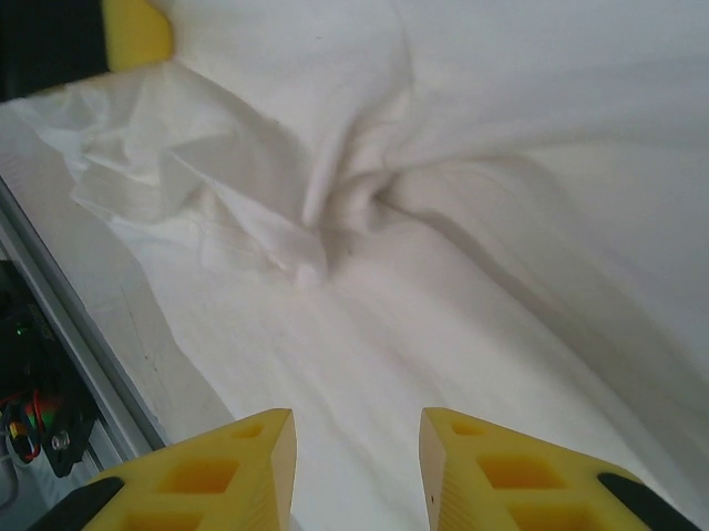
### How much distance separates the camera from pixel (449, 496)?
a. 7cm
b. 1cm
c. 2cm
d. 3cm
a. 7cm

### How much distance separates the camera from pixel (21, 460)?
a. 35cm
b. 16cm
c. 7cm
a. 35cm

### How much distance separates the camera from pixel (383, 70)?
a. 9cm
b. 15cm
b. 15cm

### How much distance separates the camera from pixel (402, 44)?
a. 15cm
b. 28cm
a. 15cm

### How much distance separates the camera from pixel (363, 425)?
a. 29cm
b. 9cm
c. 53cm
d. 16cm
d. 16cm

